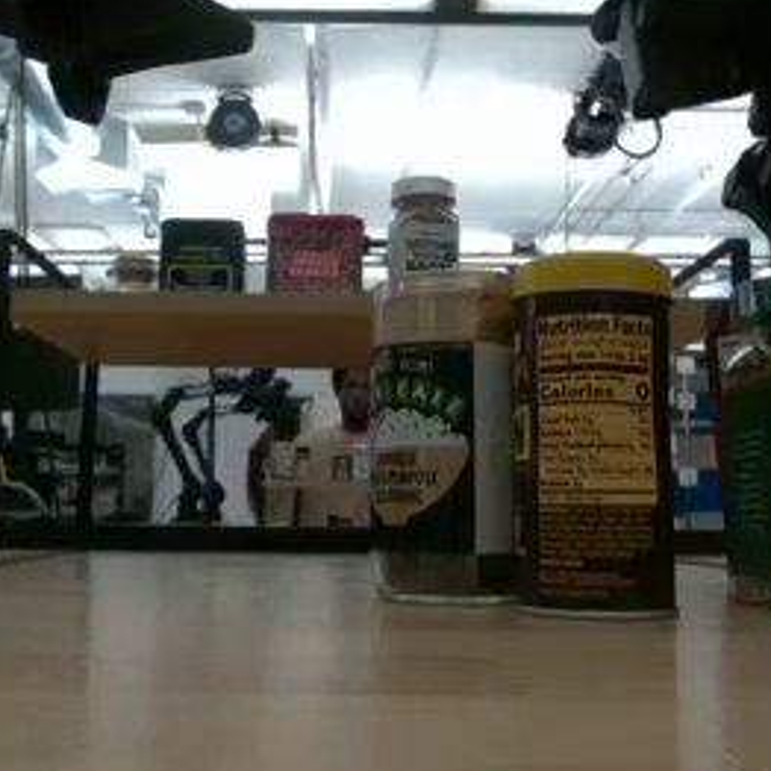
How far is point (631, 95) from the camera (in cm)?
34.4
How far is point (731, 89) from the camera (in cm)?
35.2
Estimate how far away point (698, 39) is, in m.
0.315
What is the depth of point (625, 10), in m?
0.329
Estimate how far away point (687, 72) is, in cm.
33.0
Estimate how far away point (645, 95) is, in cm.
34.7
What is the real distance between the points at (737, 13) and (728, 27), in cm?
0.8
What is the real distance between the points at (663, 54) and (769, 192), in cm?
7.5
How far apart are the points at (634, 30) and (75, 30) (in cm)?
26.4
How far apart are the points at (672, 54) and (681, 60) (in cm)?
0.3
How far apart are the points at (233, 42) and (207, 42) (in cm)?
1.2
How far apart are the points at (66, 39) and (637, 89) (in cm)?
26.8
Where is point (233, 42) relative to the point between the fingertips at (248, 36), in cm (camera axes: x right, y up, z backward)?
-0.6, -0.5, 0.6
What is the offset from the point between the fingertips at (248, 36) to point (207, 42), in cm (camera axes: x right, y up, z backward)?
-1.8, -0.6, 0.9
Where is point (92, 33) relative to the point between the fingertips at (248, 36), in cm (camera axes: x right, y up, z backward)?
-6.5, -1.2, 3.4
